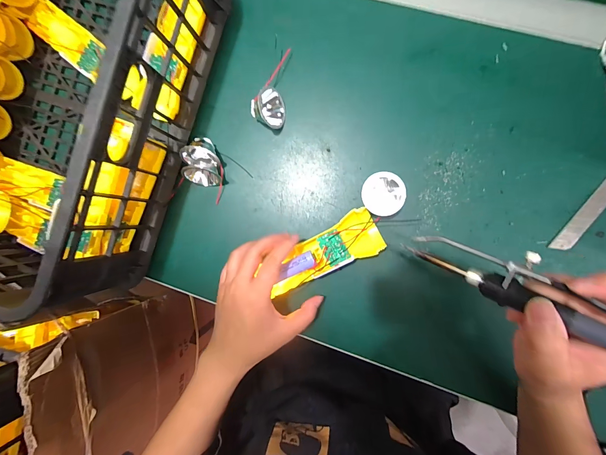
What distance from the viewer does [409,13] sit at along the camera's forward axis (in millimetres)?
338

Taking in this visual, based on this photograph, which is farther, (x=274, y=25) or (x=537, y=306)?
(x=274, y=25)

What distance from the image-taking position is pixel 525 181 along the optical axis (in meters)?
0.321

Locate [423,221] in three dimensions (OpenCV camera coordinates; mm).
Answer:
(137, -7, 335)

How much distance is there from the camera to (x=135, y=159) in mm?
302

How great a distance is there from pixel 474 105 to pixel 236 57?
0.934 feet

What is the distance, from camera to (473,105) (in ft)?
1.082

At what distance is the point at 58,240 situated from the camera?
0.241 m

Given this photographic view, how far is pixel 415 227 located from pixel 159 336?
556 millimetres

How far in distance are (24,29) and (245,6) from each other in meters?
0.284

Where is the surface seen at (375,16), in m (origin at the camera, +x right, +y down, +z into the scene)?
(0.084, -0.246, 0.345)

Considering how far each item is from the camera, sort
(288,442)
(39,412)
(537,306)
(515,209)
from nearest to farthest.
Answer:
1. (537,306)
2. (288,442)
3. (515,209)
4. (39,412)

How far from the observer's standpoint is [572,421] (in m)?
0.235

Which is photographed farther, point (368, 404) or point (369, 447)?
point (368, 404)

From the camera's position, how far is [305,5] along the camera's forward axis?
355mm

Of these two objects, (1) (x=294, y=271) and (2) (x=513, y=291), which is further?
(1) (x=294, y=271)

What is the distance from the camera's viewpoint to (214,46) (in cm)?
35.9

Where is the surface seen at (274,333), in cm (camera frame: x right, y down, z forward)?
(-2.9, 10.8, 30.1)

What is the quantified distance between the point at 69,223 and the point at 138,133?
0.107m

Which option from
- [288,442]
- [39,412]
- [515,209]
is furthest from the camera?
[39,412]

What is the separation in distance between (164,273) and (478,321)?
372 millimetres

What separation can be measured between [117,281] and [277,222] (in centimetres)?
19.5

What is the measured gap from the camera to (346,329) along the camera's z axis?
343 mm
